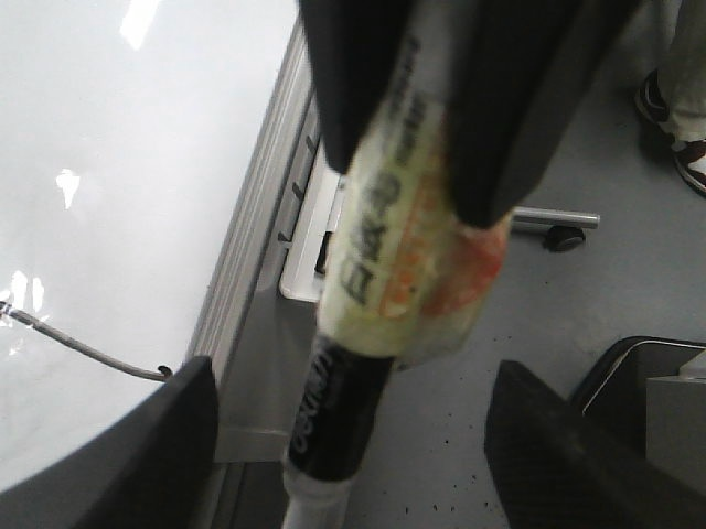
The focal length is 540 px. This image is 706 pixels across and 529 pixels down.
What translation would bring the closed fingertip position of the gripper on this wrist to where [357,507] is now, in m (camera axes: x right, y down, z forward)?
(0.008, 0.439, 0.860)

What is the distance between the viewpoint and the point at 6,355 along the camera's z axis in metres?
0.20

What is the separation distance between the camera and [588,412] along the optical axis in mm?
846

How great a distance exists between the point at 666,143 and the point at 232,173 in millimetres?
1085

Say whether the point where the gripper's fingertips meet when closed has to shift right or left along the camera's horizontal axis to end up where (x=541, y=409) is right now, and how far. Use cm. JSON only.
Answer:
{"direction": "right", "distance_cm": 3.2}

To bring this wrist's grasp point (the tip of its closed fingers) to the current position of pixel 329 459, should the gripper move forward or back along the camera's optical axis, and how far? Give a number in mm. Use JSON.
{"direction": "back", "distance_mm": 21}

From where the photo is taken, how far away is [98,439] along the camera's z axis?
0.08 metres

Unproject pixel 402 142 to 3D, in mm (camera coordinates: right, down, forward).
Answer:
(6, -13, 72)

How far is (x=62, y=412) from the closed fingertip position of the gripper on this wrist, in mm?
142

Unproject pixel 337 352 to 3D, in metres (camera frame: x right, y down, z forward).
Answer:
(-0.003, 0.018, 0.088)

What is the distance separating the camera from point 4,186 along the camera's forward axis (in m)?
0.20

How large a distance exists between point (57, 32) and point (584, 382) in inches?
37.42

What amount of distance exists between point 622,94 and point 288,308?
1027mm

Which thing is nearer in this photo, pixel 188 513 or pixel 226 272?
pixel 188 513

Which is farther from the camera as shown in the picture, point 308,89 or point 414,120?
point 308,89

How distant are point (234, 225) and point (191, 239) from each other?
0.02 metres

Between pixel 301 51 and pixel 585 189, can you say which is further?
pixel 585 189

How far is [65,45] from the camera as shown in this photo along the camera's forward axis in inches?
8.60

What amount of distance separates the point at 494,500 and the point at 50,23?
0.96m

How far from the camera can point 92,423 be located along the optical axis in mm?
209

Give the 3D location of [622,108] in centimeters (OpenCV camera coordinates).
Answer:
(56.0, -27.9, 114.3)

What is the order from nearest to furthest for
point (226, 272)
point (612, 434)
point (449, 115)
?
point (449, 115) → point (226, 272) → point (612, 434)

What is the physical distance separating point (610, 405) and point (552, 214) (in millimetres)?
347

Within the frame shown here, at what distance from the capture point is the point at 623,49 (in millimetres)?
1194

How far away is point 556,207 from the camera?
1.09 meters

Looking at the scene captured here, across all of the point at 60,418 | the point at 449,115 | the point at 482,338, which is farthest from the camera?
the point at 482,338

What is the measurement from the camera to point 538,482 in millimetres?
88
